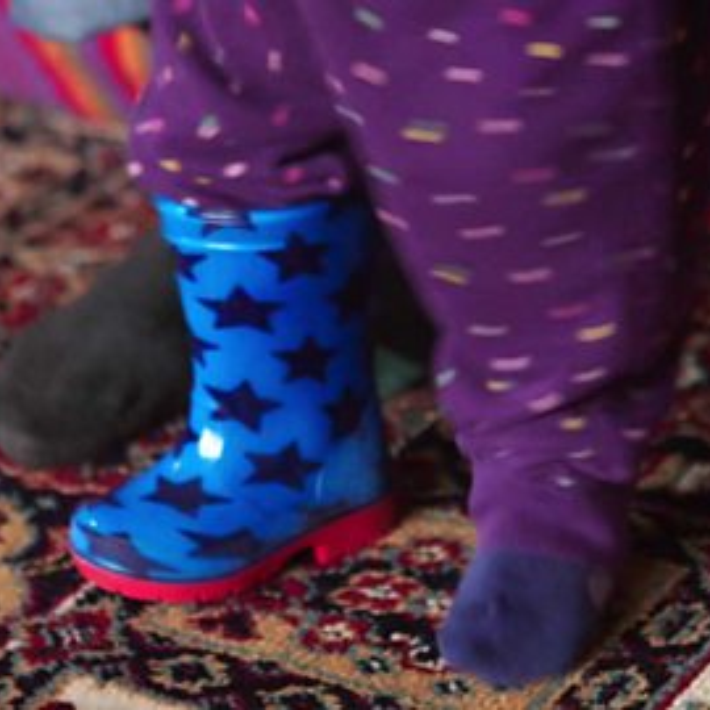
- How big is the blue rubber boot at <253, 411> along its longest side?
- It's about 0.6 feet long.
